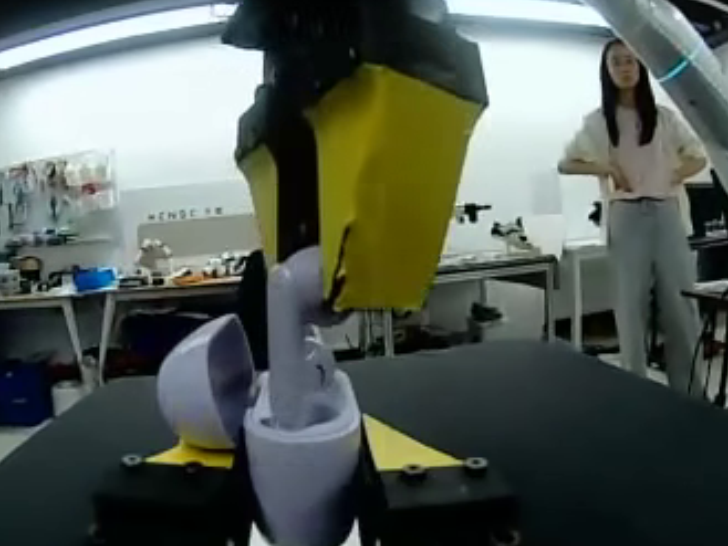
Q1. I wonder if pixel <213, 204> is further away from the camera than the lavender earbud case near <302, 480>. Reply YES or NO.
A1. YES

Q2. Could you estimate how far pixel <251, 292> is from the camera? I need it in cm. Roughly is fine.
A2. 189 centimetres

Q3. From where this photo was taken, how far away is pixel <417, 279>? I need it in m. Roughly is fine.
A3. 0.08 metres

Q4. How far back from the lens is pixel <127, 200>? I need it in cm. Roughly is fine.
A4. 292 centimetres

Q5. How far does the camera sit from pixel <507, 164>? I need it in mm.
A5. 3212 millimetres

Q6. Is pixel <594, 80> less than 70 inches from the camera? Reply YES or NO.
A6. NO

